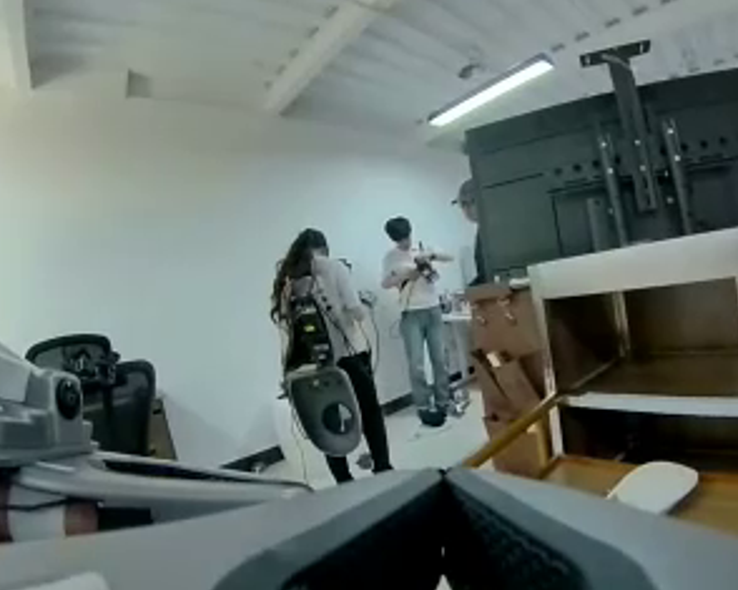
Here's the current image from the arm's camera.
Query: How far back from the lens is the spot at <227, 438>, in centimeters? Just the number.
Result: 275.2
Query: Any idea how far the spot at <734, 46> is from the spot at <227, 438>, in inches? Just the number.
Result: 208.5
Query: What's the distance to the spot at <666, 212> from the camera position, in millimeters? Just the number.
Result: 952
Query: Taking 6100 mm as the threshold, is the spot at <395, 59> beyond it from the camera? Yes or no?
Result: no
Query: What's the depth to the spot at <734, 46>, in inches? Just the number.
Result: 76.2
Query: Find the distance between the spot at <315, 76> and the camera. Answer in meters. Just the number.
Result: 2.608
